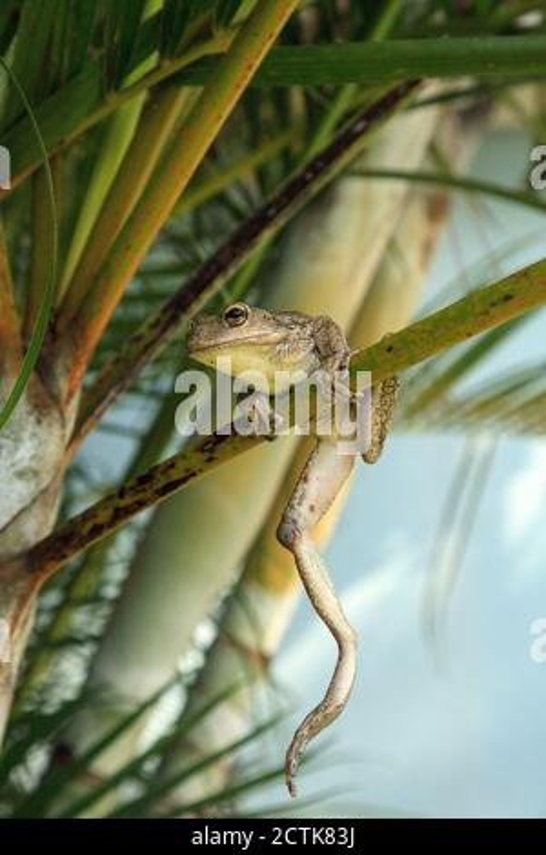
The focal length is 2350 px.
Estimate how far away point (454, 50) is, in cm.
44.7
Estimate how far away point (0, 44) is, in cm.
53.3
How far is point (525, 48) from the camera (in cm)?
44.1
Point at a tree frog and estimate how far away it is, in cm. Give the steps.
Location: (319, 473)
Opposite edges: (279, 313), (293, 794)
Size in pixels = sqrt((293 - 279)**2 + (794 - 313)**2) = 481 px
True size ~ 9.5 cm
Depth = focal length * true size / size in pixels = 2350 * 9.5 / 481 = 46.4 cm
